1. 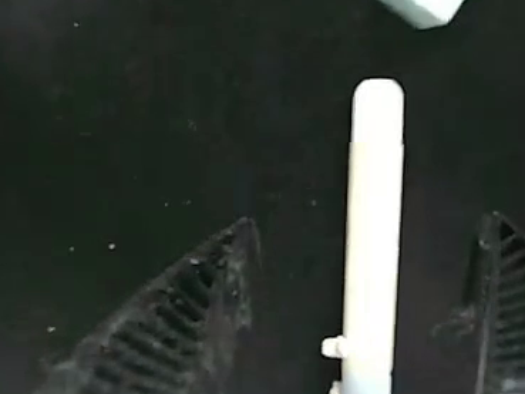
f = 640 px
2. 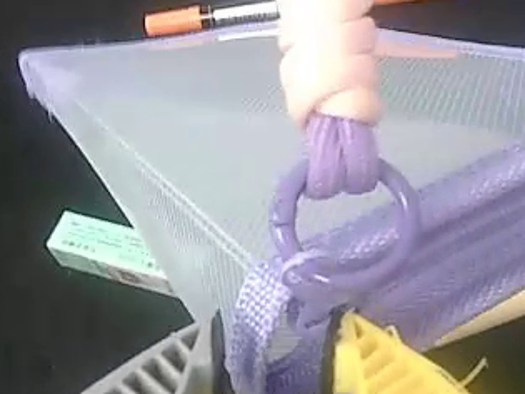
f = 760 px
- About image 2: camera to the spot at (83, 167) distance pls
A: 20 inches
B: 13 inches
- B
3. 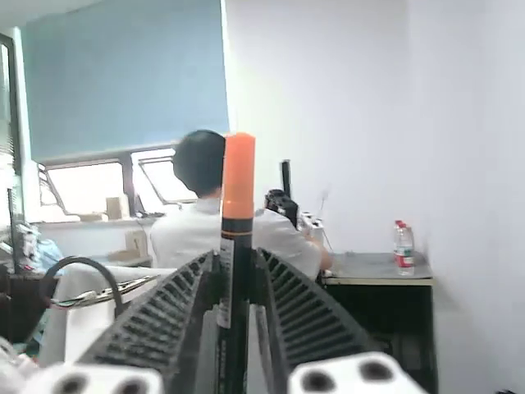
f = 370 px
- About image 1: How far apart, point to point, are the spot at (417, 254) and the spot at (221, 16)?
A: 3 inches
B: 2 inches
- A
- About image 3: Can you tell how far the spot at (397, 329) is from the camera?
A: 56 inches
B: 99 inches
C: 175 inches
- A
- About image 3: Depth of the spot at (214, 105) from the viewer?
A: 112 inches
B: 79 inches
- B
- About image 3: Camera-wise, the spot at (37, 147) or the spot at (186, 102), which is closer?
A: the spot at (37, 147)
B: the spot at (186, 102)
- B
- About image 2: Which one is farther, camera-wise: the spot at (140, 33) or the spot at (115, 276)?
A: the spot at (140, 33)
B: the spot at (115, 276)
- A
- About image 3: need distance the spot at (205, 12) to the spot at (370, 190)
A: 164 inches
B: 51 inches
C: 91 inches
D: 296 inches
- B
